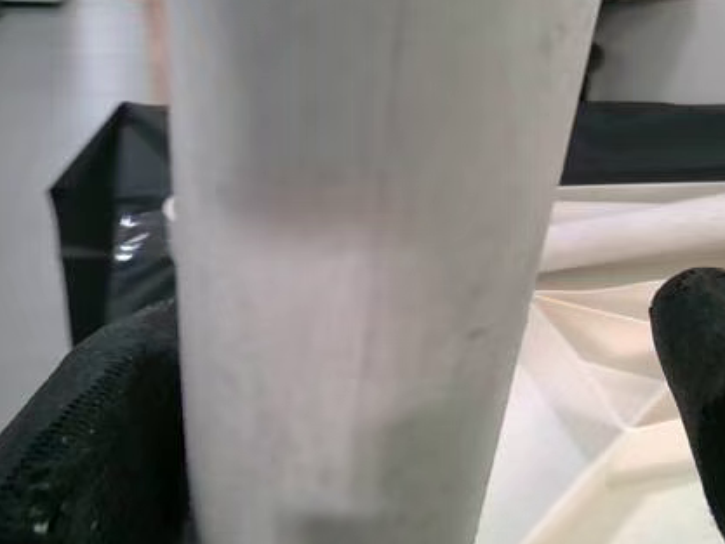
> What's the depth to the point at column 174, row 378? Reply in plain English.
Seen from the camera, the point at column 174, row 378 lies at a depth of 7.4 centimetres.
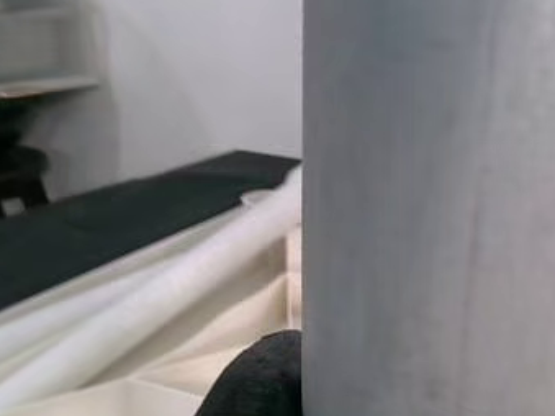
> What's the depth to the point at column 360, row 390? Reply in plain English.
Seen from the camera, the point at column 360, row 390 lies at a depth of 6.0 centimetres.
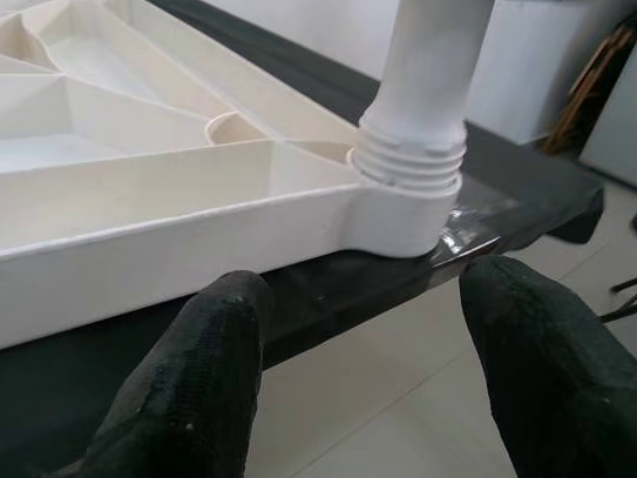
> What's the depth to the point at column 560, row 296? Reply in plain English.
Seen from the camera, the point at column 560, row 296 lies at a depth of 7.4 centimetres.
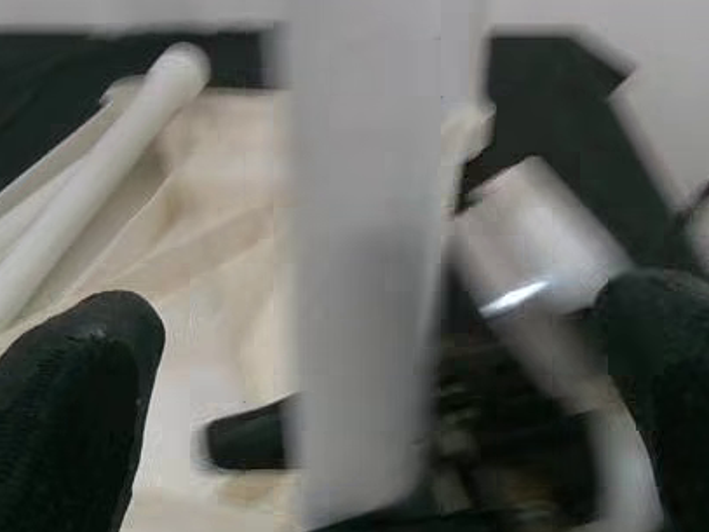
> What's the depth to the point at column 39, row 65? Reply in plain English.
Seen from the camera, the point at column 39, row 65 lies at a depth of 85.7 centimetres.
